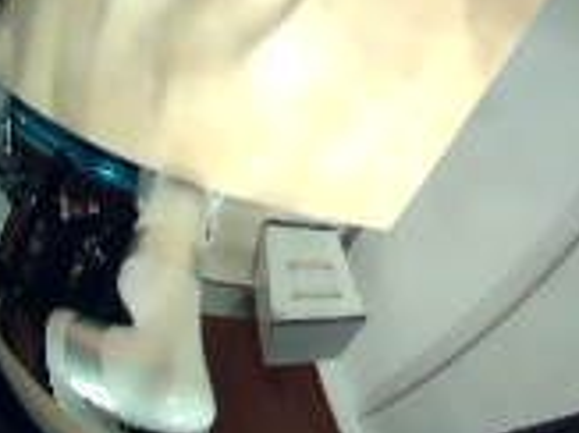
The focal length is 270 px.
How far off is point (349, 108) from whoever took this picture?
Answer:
31.2 cm.
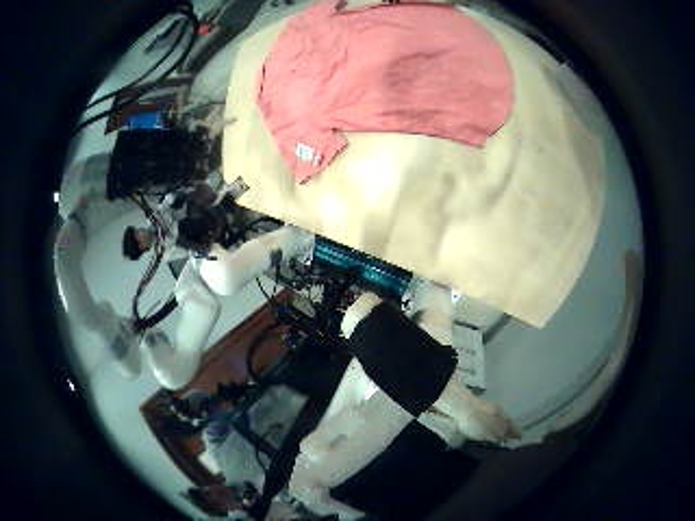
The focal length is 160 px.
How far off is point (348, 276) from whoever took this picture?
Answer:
49.2 cm.
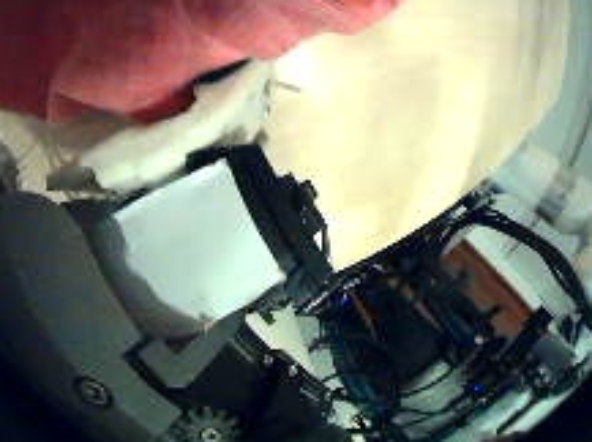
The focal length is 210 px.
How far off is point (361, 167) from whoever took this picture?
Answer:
9.4 cm.
